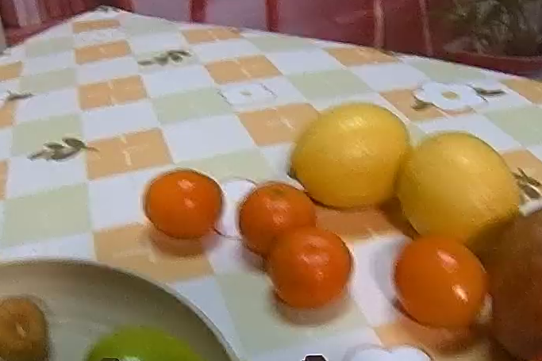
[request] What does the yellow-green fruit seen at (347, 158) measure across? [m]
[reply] 0.054 m
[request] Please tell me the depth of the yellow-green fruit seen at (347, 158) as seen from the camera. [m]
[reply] 0.289 m
